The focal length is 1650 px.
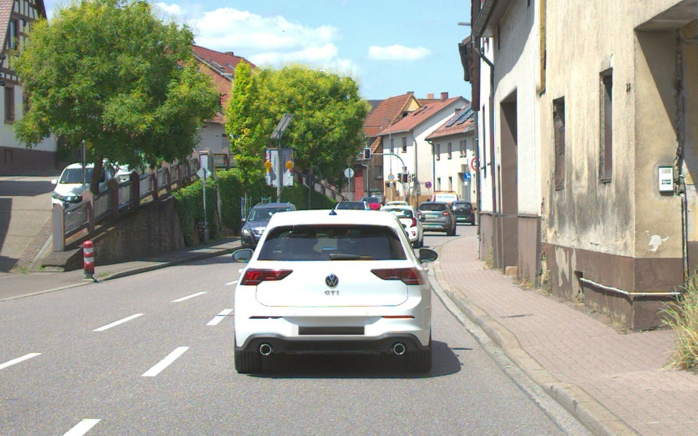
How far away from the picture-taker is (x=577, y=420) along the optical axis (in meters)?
11.5

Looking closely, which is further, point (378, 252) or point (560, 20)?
point (560, 20)

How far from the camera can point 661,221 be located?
16.5 metres

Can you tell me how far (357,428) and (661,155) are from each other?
21.5 ft

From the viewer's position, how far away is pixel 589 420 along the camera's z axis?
1136cm

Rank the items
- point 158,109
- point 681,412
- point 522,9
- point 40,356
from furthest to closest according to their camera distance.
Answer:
point 158,109, point 522,9, point 40,356, point 681,412

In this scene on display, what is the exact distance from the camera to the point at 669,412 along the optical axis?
35.4 ft

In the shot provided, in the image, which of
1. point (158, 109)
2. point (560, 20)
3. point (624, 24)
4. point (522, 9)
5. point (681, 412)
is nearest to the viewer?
point (681, 412)

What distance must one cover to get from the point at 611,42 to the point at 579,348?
4540 millimetres

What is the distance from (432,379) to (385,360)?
493mm

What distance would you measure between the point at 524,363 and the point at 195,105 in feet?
96.4

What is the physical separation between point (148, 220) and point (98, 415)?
35556 mm

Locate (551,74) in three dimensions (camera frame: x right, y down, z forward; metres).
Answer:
(3.03, -2.13, 24.75)

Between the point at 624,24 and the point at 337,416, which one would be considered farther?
the point at 624,24

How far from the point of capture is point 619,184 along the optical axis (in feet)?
59.8

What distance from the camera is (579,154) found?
22174 millimetres

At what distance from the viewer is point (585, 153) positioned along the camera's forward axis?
20.9 meters

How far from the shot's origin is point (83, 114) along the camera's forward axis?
4402 cm

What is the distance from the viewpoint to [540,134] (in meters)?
26.8

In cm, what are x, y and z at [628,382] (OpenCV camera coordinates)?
(216, 126, 1275)

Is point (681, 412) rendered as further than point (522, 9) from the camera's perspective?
No

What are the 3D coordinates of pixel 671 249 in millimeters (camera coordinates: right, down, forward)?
(3233, 313, 16544)

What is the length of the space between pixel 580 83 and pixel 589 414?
1053 centimetres
